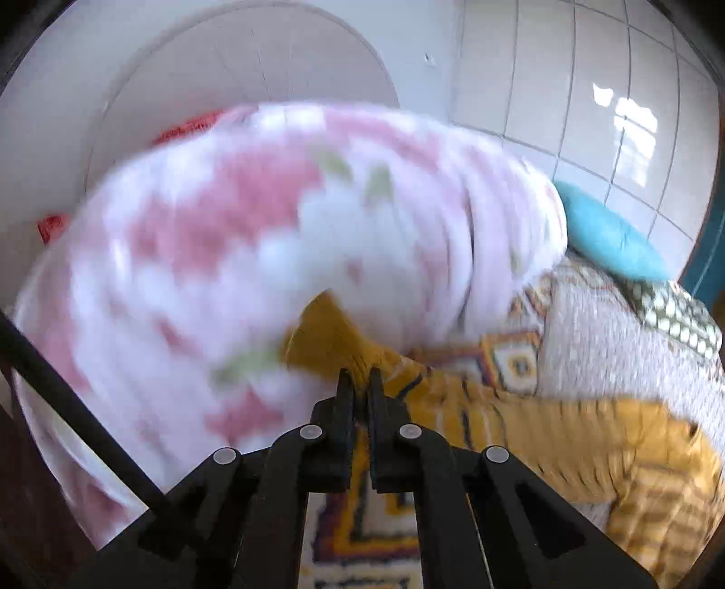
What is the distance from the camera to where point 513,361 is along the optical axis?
338 millimetres

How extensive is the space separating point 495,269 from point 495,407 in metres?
0.16

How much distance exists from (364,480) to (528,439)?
0.18m

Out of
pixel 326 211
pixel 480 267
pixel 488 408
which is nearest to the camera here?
pixel 326 211

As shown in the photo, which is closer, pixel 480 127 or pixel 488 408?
pixel 488 408

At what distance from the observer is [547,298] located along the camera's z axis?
17.97 inches

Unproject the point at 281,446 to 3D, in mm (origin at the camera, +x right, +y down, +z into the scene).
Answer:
(-24, 43, 73)

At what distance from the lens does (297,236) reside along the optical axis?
163 millimetres

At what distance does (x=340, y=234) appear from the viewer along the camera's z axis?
173 millimetres

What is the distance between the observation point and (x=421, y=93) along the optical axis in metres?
1.27

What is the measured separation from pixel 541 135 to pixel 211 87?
6.310 ft

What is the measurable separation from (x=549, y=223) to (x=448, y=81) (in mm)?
1802

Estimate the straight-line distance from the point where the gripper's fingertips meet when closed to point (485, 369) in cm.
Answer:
25.6

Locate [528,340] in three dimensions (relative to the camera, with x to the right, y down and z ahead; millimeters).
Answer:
(258, 57, 372)

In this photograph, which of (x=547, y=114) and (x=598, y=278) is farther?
(x=547, y=114)

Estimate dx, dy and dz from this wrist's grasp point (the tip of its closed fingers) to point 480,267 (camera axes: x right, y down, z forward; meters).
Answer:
(0.107, -0.067, 0.103)

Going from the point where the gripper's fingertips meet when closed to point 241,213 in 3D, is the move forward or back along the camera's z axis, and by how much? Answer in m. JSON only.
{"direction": "forward", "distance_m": 0.022}

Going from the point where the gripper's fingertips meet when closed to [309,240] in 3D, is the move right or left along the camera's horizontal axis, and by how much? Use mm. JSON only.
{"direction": "left", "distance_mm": 31}

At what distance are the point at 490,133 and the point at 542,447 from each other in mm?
2032

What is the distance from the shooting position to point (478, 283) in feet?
0.79

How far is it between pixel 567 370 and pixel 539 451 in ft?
0.51

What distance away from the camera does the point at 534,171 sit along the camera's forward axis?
1.130 feet

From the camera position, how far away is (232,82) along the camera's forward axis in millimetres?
556

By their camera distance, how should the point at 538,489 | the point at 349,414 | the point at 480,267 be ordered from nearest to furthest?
1. the point at 538,489
2. the point at 349,414
3. the point at 480,267

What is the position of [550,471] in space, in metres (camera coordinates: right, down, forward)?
(0.203, 0.180, 0.206)

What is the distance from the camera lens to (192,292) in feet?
0.46

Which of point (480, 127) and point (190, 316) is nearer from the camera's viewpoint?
point (190, 316)
